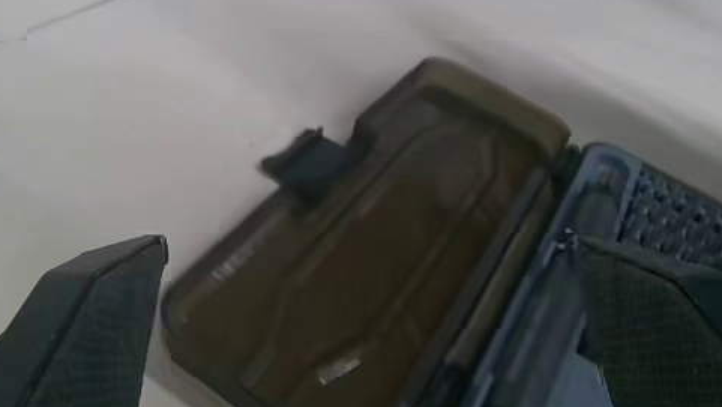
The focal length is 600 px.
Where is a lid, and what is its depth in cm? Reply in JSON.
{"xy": [320, 317], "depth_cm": 18.8}
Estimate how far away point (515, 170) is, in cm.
25.9
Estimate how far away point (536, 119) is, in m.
0.286
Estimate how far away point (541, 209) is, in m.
0.244
